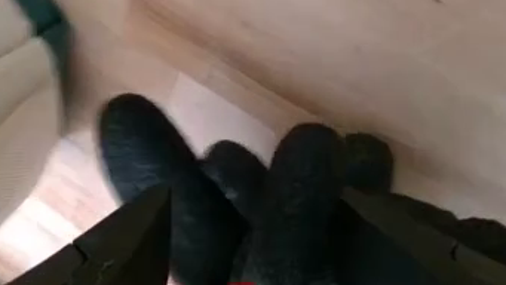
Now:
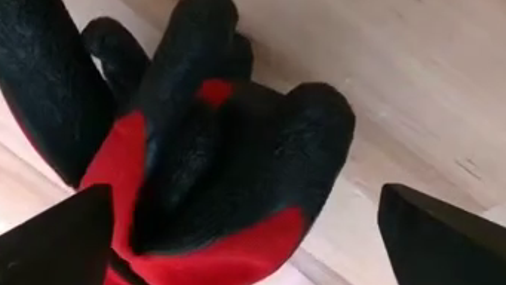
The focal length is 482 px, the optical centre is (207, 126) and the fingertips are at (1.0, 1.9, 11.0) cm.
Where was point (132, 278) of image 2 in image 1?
out of view
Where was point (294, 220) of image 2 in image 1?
out of view
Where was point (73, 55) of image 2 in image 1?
[197, 186]
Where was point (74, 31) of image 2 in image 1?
[193, 161]
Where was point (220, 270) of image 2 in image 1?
out of view
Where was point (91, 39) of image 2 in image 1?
[211, 169]
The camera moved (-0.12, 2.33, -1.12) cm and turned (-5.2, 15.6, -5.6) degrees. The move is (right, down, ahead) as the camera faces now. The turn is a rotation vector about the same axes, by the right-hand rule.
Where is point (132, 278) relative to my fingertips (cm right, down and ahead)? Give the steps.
Match in image 1: out of view, so can't triangulate
Estimated depth ~ 13.5 cm
Right of the camera = (x - centre x) * depth / focal length = (132 - 207) * 13.5 / 482 = -2.1 cm
Down from the camera = (y - centre y) * depth / focal length = (278 - 126) * 13.5 / 482 = 4.3 cm
From the fingertips = (right, down, depth) - fingertips = (-2.1, 4.3, 13.5) - (1.0, 1.9, 11.0) = (-3.1, 2.4, 2.5) cm
Between the fingers? no
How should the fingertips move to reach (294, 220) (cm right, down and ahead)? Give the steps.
Match in image 1: out of view, so can't triangulate
Estimated depth ~ 11.2 cm
Right of the camera = (x - centre x) * depth / focal length = (294 - 207) * 11.2 / 482 = 2.0 cm
Down from the camera = (y - centre y) * depth / focal length = (220 - 126) * 11.2 / 482 = 2.2 cm
From the fingertips = (right, down, depth) - fingertips = (2.0, 2.2, 11.2) - (1.0, 1.9, 11.0) = (1.0, 0.3, 0.2) cm
Between the fingers? yes
